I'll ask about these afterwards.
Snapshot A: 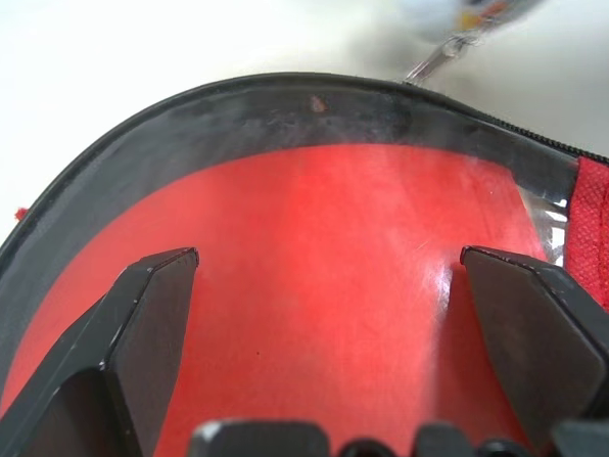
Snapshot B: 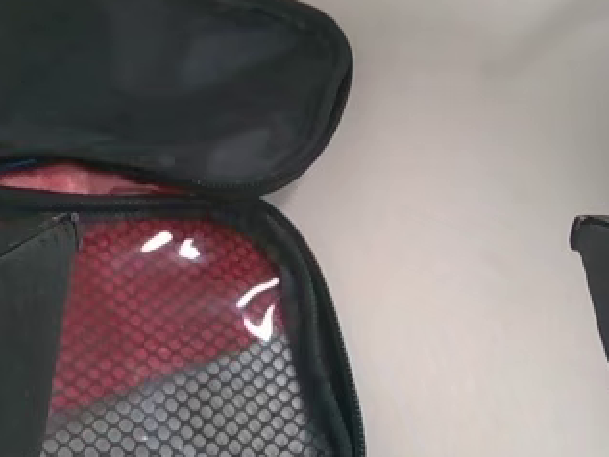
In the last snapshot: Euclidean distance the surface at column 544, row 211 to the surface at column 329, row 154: 7.9 cm
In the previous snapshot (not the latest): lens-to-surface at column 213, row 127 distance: 14.2 cm
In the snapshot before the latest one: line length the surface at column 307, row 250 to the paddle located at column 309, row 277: 0.9 cm
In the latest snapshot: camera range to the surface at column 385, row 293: 25.2 cm
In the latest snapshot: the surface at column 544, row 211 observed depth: 26.8 cm
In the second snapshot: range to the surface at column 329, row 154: 28.2 cm
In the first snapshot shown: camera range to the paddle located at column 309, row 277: 10.9 cm
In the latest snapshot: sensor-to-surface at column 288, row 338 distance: 24.2 cm
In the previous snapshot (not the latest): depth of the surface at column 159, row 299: 7.5 cm
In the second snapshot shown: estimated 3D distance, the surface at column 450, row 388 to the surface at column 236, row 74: 14.2 cm
